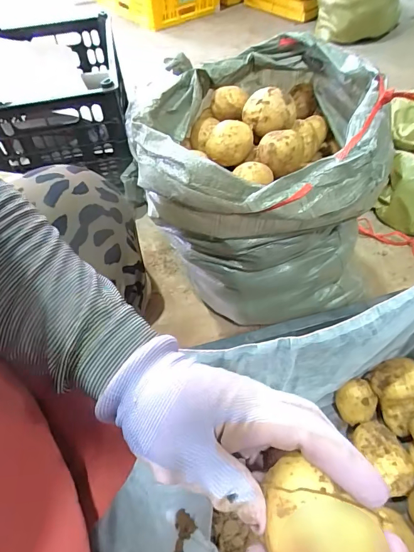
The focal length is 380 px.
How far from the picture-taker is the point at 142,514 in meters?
0.413

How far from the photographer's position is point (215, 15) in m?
1.812

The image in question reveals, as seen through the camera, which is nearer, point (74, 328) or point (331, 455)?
point (331, 455)

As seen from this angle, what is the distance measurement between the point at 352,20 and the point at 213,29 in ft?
2.096

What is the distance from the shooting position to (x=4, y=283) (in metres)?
0.244

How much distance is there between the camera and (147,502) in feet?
1.433

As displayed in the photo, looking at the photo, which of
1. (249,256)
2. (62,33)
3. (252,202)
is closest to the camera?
(252,202)

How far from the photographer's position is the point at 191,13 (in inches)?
72.56

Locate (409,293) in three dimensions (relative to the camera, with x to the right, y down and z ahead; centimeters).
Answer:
(24.2, 2.1, 45.6)

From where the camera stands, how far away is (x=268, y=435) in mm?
207

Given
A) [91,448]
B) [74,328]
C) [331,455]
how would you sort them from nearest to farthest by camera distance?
[331,455] < [74,328] < [91,448]

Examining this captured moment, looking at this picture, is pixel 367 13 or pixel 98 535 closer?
pixel 98 535

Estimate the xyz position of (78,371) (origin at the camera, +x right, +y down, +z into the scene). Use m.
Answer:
(-0.082, 0.061, 0.243)

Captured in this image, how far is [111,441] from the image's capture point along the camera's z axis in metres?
0.319

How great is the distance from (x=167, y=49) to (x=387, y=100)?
1.678 meters

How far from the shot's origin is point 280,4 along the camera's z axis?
1.682 meters

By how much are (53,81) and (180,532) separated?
4.454ft

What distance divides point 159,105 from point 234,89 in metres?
0.117

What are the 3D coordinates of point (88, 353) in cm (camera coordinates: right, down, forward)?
(-7.4, 4.8, 23.9)

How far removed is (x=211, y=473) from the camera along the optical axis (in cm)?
20.7

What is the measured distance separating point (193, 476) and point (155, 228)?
2.618 feet

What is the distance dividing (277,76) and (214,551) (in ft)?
2.161
